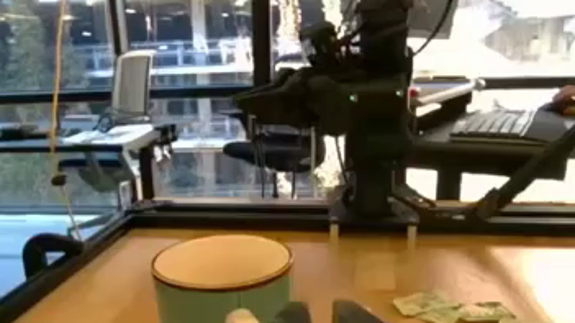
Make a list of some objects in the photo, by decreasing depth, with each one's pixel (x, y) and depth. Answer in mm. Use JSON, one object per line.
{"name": "office chair", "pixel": [131, 84], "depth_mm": 2957}
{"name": "black keyboard", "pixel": [507, 123], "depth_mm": 1107}

